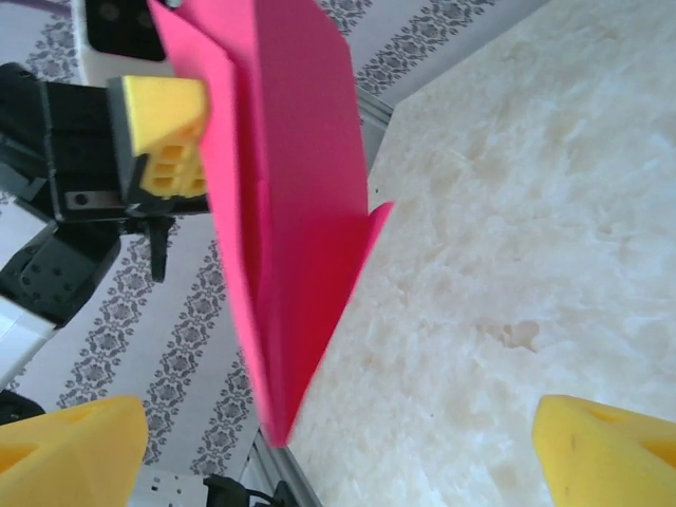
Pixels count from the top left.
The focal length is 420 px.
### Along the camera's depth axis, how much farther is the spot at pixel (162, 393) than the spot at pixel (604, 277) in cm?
45.3

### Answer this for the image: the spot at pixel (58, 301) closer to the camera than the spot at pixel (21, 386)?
yes

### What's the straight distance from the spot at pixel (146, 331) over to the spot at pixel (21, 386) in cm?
20.7

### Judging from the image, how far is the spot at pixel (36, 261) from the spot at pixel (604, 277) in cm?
41.1

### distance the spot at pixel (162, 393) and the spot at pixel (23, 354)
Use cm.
47.3

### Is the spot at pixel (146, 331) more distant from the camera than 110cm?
no

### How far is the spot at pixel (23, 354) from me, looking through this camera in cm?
33.3

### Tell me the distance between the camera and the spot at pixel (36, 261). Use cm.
28.1

